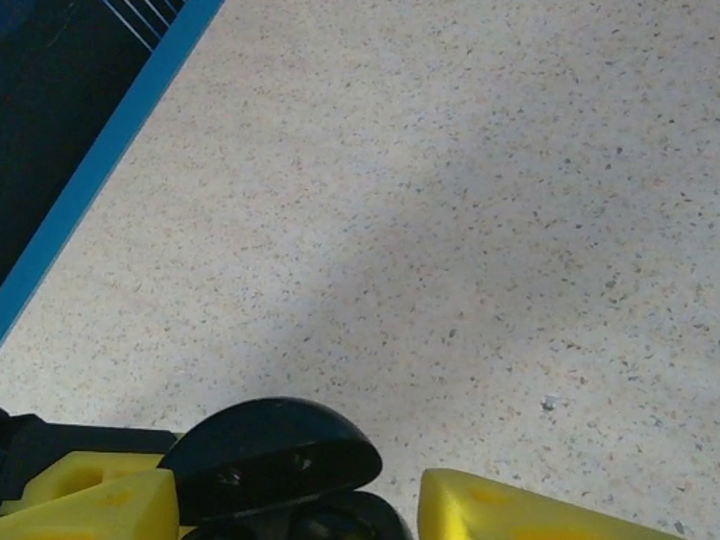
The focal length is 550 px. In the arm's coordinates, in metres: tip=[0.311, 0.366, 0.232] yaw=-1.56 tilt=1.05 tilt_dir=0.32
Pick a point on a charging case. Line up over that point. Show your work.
Charging case: pixel (276, 457)
Going straight down, the gripper lands at: (322, 504)
Error right in the image ≈ -0.004 m
Error up in the image ≈ 0.007 m
Image right, in the arm's axes = (cos(yaw), sin(yaw)) = (cos(-1.56), sin(-1.56)) = (0.011, -1.000)
Image up, in the arm's axes = (-sin(yaw), cos(yaw)) = (1.000, 0.011)
Move = error right × image right + error up × image up = -0.004 × (0.011, -1.000) + 0.007 × (1.000, 0.011) = (0.007, 0.004) m
New position = tip + move = (0.311, 0.366) + (0.007, 0.004) = (0.318, 0.370) m
Distance to move = √(0.007² + 0.004²) = 0.008 m
Lined up to begin with (within 0.02 m)? 0.008 < 0.02, so yes
